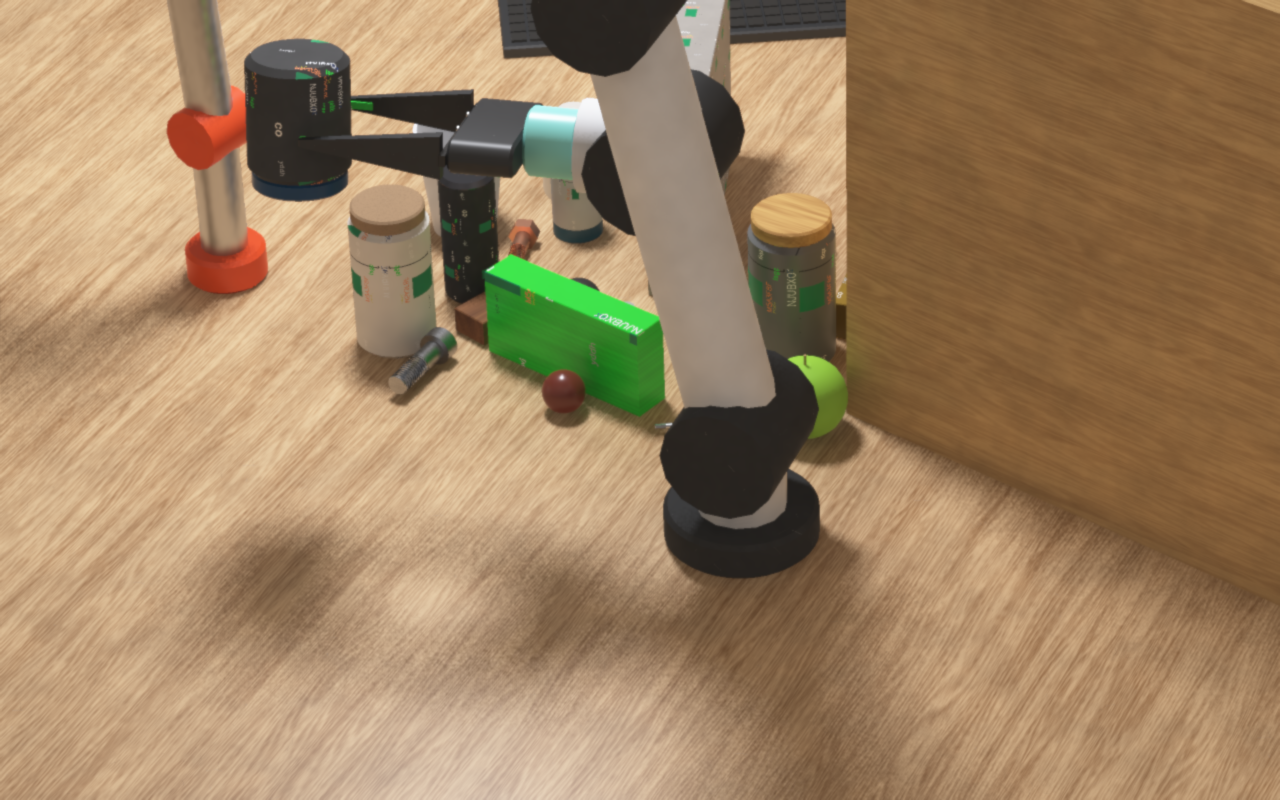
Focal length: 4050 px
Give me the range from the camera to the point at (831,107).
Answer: Estimated at 4.1 metres.
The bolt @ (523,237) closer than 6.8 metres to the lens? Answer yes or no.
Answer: yes
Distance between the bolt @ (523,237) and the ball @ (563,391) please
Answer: They're about 0.3 metres apart.
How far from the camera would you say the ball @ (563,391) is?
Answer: 3.6 metres.
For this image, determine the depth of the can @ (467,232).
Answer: Estimated at 3.8 metres.
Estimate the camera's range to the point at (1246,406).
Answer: Estimated at 3.3 metres.
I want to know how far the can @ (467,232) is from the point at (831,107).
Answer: Just about 0.5 metres.
